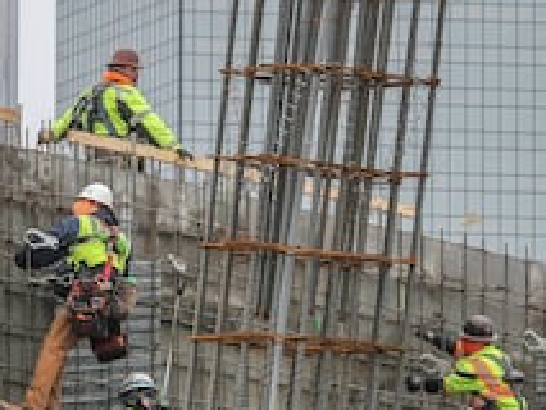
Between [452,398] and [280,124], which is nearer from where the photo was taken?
[280,124]

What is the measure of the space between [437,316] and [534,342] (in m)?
1.49

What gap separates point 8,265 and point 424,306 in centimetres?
758

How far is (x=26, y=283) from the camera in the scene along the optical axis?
39467 mm

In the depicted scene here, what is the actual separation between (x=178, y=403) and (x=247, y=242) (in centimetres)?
605

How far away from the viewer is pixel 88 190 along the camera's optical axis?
38.3 meters

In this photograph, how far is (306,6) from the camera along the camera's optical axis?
35.9 metres

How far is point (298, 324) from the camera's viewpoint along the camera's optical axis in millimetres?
35601

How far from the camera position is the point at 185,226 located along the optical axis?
41.9m

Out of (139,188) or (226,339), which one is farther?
(139,188)

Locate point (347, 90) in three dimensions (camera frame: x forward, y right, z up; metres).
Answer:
(36.18, 0.66, 1.01)

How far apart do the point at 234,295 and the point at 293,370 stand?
23.8 feet

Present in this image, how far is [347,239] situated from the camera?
119 ft

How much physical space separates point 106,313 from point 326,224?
3.05 meters

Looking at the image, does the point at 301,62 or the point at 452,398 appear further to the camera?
the point at 452,398

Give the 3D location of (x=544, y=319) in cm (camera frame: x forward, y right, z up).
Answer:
(4770, 316, -133)

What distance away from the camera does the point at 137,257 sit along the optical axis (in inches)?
1619

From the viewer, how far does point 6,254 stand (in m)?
39.4

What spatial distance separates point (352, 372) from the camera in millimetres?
37975

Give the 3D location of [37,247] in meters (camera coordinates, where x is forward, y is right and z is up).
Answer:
(38.21, -2.20, -0.39)

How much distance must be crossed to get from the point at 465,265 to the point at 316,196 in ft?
32.5
